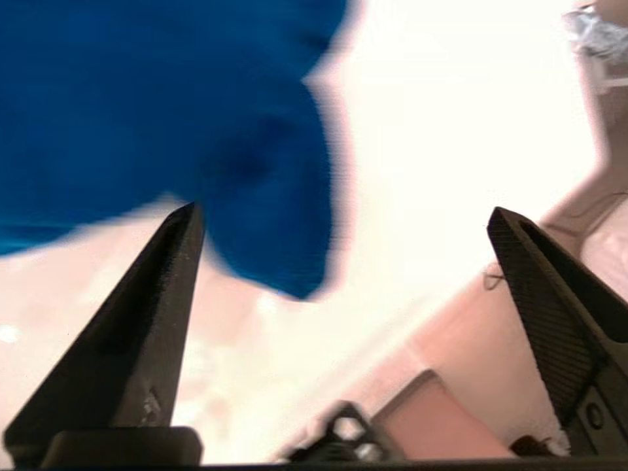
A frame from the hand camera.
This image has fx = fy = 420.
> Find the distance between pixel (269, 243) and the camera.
Approx. 20.4 centimetres.
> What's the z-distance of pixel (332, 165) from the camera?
Approx. 20.4 centimetres.
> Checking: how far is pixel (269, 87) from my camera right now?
Approx. 18.3 centimetres.
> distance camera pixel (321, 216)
Approx. 20.9 centimetres.
